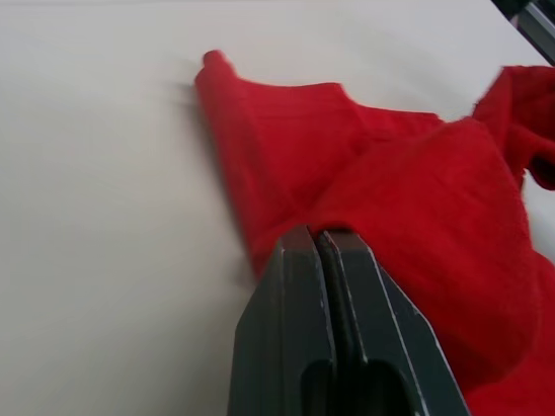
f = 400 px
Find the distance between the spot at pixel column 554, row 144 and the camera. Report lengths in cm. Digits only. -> 16.7
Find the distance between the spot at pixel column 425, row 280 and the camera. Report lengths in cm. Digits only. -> 8.8
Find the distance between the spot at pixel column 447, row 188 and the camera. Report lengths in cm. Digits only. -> 10.4
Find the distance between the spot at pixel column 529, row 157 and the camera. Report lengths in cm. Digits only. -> 17.4
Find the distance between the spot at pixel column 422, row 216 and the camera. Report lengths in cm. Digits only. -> 9.7
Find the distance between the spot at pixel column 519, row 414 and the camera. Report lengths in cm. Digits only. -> 11.1
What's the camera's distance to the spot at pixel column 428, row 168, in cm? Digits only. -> 11.2
